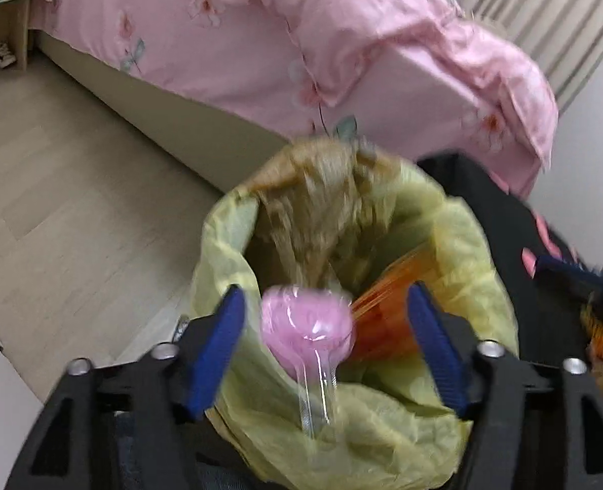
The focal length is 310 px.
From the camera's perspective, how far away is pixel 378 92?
0.48m

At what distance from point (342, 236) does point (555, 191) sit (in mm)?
1809

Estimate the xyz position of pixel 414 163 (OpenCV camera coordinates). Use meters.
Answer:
(0.166, -0.118, 0.424)

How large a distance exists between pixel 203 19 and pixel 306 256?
23.80 inches

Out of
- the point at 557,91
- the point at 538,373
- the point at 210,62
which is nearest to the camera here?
the point at 538,373

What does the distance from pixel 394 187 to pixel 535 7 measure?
2299 mm

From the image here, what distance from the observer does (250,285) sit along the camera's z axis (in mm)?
158

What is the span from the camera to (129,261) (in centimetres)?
64.3

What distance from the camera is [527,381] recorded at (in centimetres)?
6.1

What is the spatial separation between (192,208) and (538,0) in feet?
7.96

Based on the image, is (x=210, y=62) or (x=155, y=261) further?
(x=155, y=261)

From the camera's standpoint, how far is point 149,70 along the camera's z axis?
25.40 inches

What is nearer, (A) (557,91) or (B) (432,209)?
(B) (432,209)

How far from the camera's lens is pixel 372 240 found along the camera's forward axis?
10.54 inches

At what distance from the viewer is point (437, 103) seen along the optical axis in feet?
1.47

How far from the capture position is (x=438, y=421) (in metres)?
0.14

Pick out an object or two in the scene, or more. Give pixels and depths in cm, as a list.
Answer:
- yellow-lined bin (475, 296): 20.7 cm

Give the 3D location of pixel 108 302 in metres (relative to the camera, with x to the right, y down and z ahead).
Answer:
(-0.417, 0.132, 0.573)
